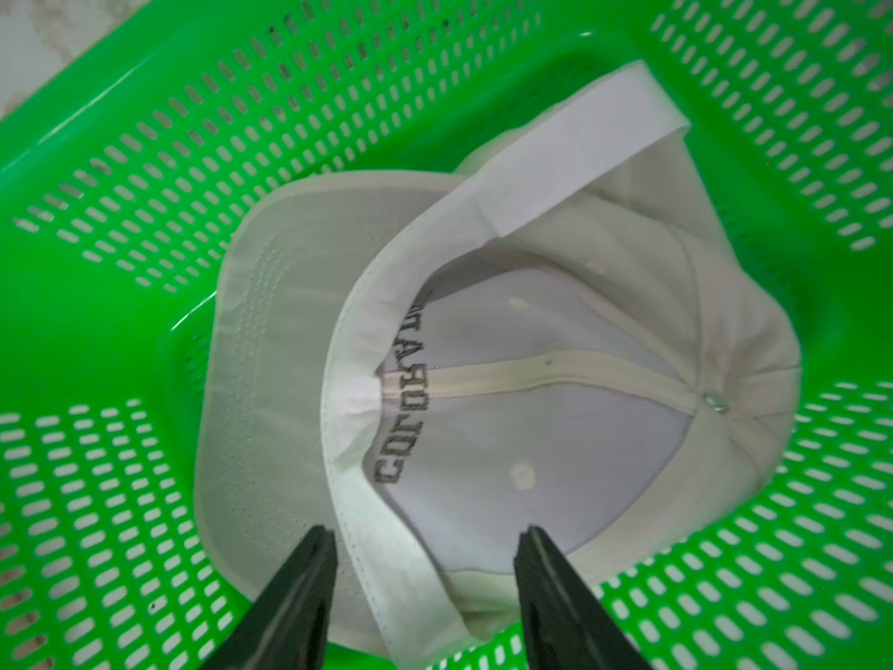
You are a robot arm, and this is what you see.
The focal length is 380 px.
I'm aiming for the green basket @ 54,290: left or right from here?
left
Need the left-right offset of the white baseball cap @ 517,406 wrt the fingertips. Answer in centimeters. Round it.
4 to the right
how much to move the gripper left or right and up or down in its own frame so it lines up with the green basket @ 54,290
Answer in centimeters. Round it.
15 to the left and 3 up
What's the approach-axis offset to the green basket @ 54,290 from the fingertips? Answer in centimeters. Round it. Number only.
8
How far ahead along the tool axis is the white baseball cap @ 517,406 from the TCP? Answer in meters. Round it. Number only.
0.05
